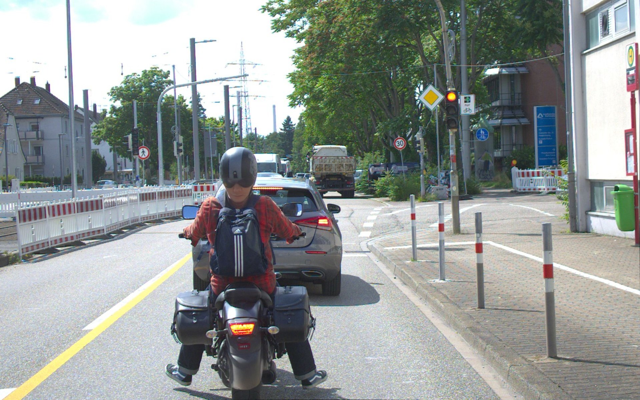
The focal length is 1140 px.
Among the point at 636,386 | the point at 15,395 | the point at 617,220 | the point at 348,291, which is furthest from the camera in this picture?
the point at 617,220

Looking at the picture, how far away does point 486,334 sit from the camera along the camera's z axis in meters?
9.85

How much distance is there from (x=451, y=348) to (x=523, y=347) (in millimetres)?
837

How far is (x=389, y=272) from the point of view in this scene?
17.4 meters

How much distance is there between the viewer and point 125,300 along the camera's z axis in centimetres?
1345

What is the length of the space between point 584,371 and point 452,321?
362 centimetres

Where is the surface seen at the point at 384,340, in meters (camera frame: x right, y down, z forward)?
(0.60, 1.28, 10.21)

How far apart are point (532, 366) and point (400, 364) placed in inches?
47.3

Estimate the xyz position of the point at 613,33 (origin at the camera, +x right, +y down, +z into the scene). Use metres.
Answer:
(5.45, -2.98, 21.03)

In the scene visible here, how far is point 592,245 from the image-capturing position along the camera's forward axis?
19110 millimetres

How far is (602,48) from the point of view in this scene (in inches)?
861

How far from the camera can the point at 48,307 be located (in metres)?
13.2

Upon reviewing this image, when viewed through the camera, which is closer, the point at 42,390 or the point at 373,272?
the point at 42,390

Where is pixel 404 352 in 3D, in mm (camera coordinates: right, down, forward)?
(722, 1298, 9550)

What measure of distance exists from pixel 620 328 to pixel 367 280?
650cm

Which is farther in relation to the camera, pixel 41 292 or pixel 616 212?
pixel 616 212

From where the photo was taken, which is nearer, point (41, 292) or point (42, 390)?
point (42, 390)

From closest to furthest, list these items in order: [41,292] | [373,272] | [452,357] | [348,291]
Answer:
1. [452,357]
2. [348,291]
3. [41,292]
4. [373,272]

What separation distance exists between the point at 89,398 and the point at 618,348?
401 centimetres

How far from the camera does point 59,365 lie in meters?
9.25

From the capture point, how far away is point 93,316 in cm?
1195

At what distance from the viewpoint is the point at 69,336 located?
10.6 meters

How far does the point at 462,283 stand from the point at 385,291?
1.01m
